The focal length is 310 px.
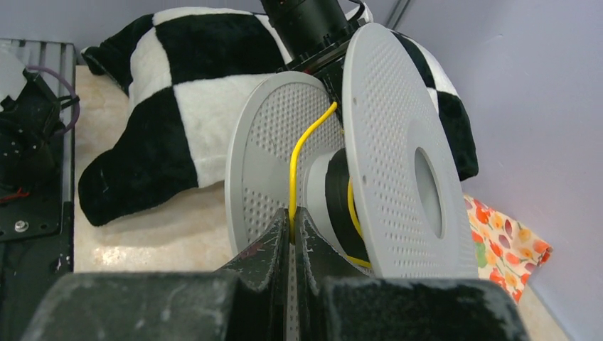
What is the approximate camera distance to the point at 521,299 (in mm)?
548

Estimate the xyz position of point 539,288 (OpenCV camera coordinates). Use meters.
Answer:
(0.459, 0.225, 0.587)

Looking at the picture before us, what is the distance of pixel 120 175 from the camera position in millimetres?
362

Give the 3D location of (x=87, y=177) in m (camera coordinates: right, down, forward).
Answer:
(-0.261, 0.007, 0.372)

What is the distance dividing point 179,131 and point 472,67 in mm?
618

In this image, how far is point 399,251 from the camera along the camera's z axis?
0.118m

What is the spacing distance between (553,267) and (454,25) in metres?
0.537

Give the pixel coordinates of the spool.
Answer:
[398,153]

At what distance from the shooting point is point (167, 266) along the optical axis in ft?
1.321

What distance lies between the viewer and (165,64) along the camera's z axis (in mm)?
399

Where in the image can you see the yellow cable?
(294, 162)

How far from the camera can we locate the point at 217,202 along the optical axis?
481 mm

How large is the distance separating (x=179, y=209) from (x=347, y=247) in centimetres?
35.0

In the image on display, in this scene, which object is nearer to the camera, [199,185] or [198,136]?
[198,136]

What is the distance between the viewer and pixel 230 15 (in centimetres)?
47.9

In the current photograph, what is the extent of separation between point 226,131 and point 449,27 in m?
0.597

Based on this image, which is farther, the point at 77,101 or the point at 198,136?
the point at 77,101

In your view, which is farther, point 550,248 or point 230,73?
point 550,248

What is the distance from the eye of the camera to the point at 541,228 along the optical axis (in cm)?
57.8
